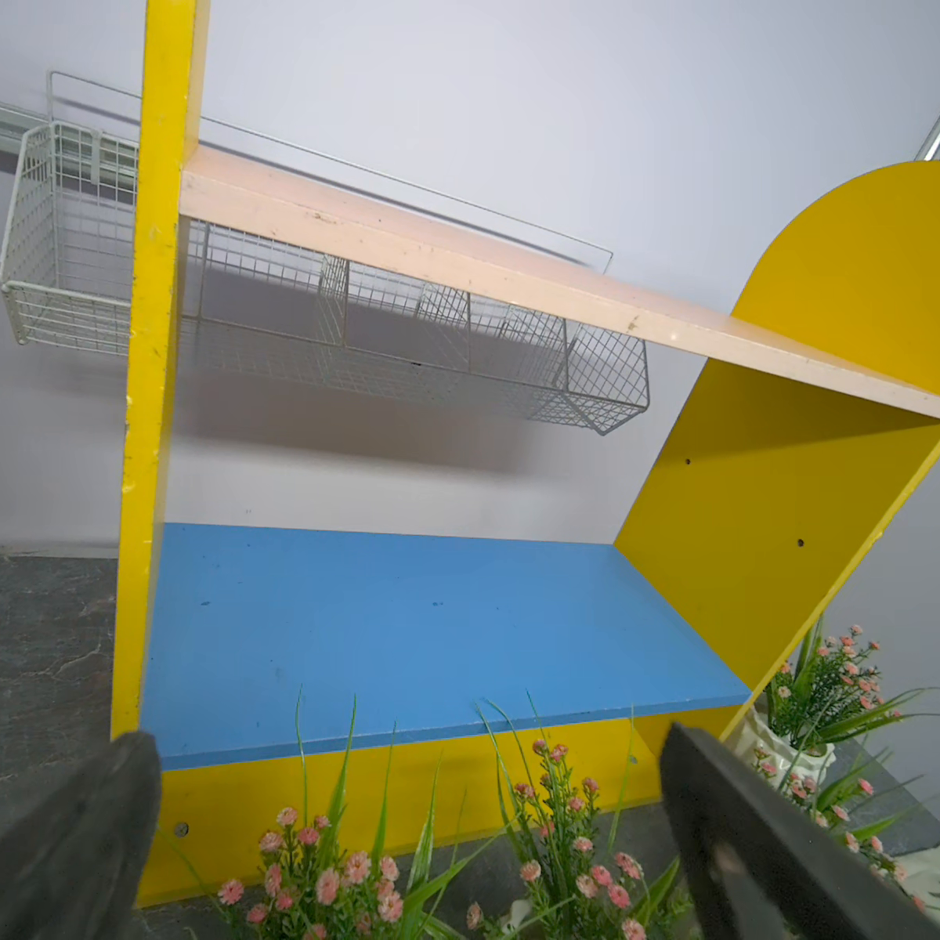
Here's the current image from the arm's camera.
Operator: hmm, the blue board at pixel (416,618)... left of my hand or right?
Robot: Hmm, right.
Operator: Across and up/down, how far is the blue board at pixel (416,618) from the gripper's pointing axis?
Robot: It's 1.3 cm right and 21.0 cm down.
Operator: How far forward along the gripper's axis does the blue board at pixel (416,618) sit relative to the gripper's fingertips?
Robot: Close to 26.6 cm.
